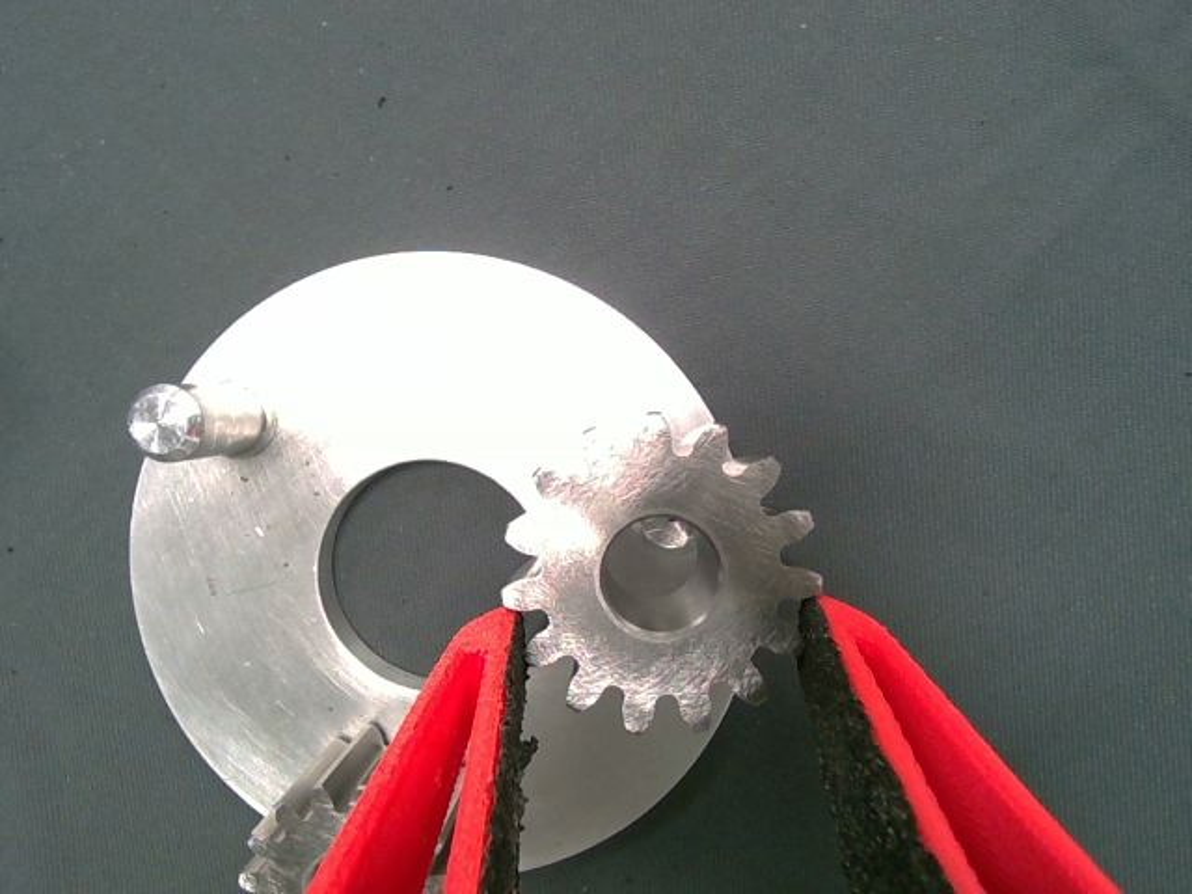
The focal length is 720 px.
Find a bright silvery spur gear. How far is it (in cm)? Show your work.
Position in the image: (684, 609)
Opposite edges: (534, 506), (795, 646)
Apparent span = sqrt((795 - 534)**2 + (646 - 506)**2) = 296 px
True span ~ 3.7 cm
Depth = focal length * true span / apparent span = 720 * 3.7 / 296 = 9.0 cm
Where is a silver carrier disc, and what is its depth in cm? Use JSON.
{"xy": [481, 364], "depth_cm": 14.9}
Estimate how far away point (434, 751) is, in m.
0.075
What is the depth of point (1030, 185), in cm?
14.6
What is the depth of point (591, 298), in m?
0.147
